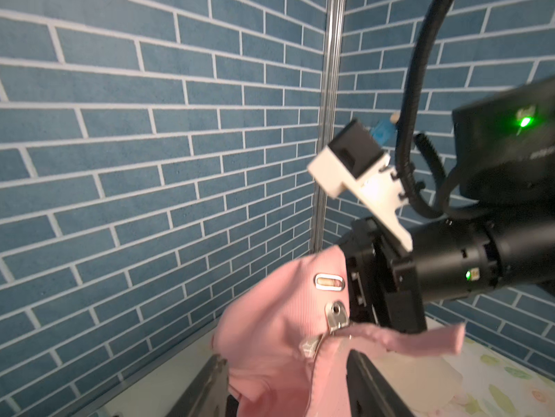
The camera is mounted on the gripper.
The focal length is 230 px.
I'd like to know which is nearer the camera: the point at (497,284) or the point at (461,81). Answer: the point at (497,284)
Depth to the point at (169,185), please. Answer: ~44.2 cm
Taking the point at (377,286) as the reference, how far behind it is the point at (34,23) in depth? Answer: ~13.1 cm
